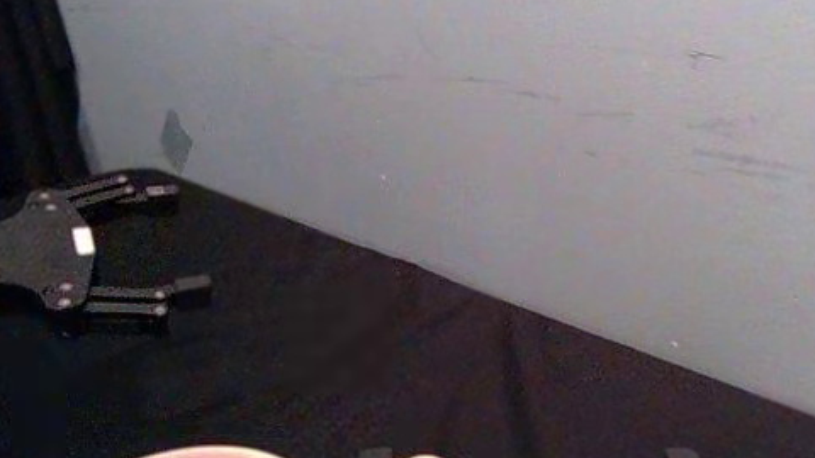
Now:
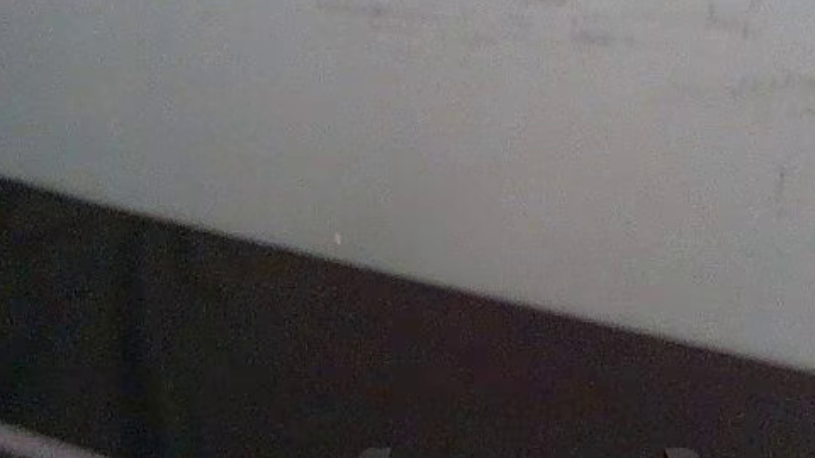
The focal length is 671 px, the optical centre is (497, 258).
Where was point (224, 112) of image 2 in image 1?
[594, 229]
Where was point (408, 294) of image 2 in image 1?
[743, 404]
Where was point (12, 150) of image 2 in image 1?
[418, 239]
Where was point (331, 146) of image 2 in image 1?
[684, 266]
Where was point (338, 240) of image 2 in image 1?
[676, 344]
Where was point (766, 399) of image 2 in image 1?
out of view
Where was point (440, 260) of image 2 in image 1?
[772, 375]
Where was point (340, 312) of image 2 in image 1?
[683, 414]
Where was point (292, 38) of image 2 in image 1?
[665, 176]
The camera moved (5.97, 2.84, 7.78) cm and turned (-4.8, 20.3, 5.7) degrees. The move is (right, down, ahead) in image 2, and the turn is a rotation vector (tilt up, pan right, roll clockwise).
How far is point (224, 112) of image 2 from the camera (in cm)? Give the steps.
In image 1: (594, 229)
Lens distortion: small
Without the rotation = (594, 229) rotated by (4.8, -20.3, -5.7) degrees = (347, 173)
Disparity in x = 347 - 224 = 123 px
Pixels from centre = 347 - 497 = -150 px
Depth = (focal length · move right - pixels from centre · move ahead) / disparity = (671 · 5.97 - (-150) · 7.78) / 123 = (4005.87 - (-1167)) / 123 = 5172.87 / 123 = 42.1 cm
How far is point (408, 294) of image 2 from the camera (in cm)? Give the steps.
In image 1: (743, 404)
Lens distortion: small
Without the rotation = (743, 404) rotated by (4.8, -20.3, -5.7) degrees = (503, 326)
Disparity in x = 503 - 408 = 95 px
Pixels from centre = 503 - 497 = 6 px
Depth = (focal length · move right - pixels from centre · move ahead) / disparity = (671 · 5.97 - 6 · 7.78) / 95 = (4005.87 - 46.68) / 95 = 3959.19 / 95 = 41.7 cm
